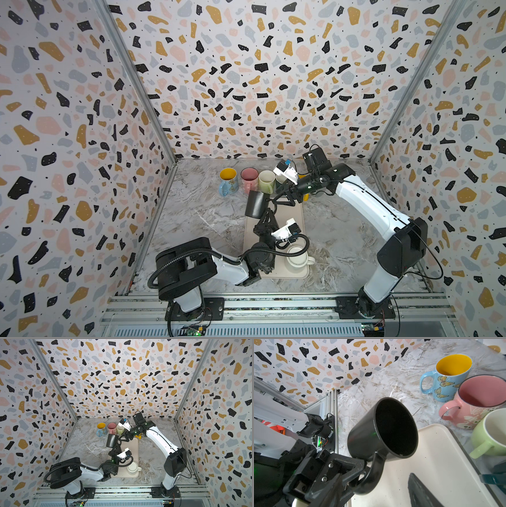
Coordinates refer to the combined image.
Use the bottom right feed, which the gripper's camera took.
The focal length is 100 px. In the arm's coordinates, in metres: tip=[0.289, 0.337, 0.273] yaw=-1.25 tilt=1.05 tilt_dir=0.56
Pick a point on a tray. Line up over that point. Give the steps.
Tray: pixel (442, 457)
Where the gripper would land: (382, 479)
Offset right in the image ≈ 0.114 m
Offset up in the image ≈ 0.059 m
Image right, in the arm's axes = (cos(yaw), sin(yaw)) = (cos(-1.25), sin(-1.25)) = (0.315, -0.949)
Image up, in the arm's axes = (-sin(yaw), cos(yaw)) = (0.949, 0.315)
Move = offset right × image right + offset up × image up = 0.114 × (0.315, -0.949) + 0.059 × (0.949, 0.315) = (0.092, -0.090) m
New position = tip + move = (0.289, 0.337) + (0.092, -0.090) = (0.381, 0.247) m
Length of the move = √(0.092² + (-0.090)²) = 0.129 m
Lined up before the move (within 0.02 m)? 0.129 ≥ 0.02, so no
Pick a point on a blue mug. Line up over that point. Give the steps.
Blue mug: pixel (439, 385)
Where the gripper would land: (382, 479)
Offset right in the image ≈ 0.151 m
Offset up in the image ≈ 0.244 m
Image right, in the arm's axes = (cos(yaw), sin(yaw)) = (cos(-1.25), sin(-1.25)) = (0.315, -0.949)
Image up, in the arm's axes = (-sin(yaw), cos(yaw)) = (0.949, 0.315)
Move = offset right × image right + offset up × image up = 0.151 × (0.315, -0.949) + 0.244 × (0.949, 0.315) = (0.279, -0.066) m
New position = tip + move = (0.289, 0.337) + (0.279, -0.066) = (0.568, 0.271) m
Length of the move = √(0.279² + (-0.066)²) = 0.287 m
Lined up before the move (within 0.02 m)? 0.287 ≥ 0.02, so no
